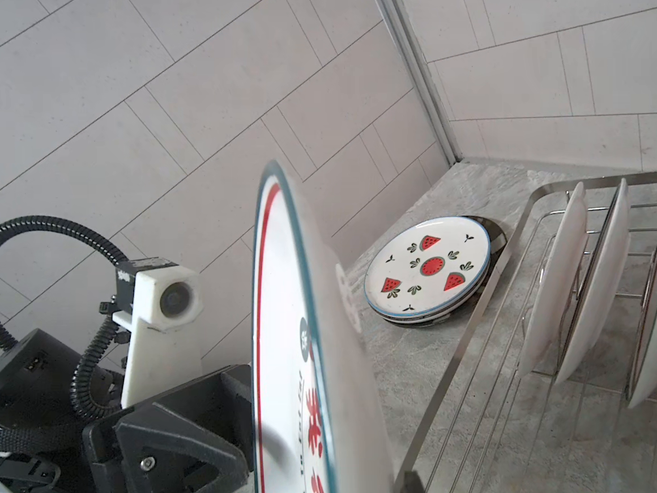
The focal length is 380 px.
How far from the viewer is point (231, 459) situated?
18.5cm

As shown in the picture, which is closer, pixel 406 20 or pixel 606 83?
pixel 606 83

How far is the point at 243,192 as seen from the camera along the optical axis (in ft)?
2.429

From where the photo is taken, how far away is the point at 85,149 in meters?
0.645

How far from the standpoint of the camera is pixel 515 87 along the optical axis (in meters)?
0.640

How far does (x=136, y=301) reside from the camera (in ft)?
0.777

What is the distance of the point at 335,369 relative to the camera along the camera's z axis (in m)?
0.071

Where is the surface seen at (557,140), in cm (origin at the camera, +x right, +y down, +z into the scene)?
(39.8, -17.0, 62.7)

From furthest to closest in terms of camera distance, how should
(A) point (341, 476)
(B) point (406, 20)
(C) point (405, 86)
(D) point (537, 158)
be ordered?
(C) point (405, 86)
(B) point (406, 20)
(D) point (537, 158)
(A) point (341, 476)

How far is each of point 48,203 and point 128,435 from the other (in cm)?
55.9

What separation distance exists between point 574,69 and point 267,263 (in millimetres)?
580

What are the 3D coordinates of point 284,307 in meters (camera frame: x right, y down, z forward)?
(-0.019, 0.027, 0.174)

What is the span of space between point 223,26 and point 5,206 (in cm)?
41.2

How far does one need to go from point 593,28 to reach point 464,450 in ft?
1.716

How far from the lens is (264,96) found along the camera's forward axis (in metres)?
0.723

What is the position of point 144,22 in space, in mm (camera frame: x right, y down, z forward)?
(-270, -312, 643)

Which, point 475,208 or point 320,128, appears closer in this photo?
point 475,208

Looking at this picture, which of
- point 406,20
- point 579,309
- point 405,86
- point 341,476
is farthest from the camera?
point 405,86

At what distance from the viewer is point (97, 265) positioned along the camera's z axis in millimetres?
678

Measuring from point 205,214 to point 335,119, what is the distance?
0.300 metres

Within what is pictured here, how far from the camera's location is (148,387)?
0.243 metres

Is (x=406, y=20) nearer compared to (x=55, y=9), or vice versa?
(x=55, y=9)

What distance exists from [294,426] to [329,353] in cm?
11.7
